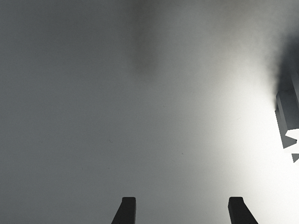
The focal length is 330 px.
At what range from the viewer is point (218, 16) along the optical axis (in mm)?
124

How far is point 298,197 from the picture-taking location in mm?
221

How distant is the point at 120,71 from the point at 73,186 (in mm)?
116

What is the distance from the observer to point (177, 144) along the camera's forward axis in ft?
0.613

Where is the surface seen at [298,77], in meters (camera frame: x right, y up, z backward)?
(0.062, 0.014, -0.139)

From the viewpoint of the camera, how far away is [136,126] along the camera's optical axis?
17.7cm

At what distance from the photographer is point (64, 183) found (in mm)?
230

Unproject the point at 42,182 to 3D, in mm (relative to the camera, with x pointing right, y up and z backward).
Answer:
(-74, -49, -232)

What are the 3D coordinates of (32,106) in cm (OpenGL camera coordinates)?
(-6.0, 0.3, -17.2)

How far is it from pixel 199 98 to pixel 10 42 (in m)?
0.087

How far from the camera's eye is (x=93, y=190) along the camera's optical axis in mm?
235

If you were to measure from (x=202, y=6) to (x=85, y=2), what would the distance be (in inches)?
1.72

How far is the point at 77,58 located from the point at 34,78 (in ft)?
0.087

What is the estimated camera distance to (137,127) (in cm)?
17.8

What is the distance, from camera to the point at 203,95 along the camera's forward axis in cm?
15.6

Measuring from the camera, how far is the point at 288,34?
0.128 m
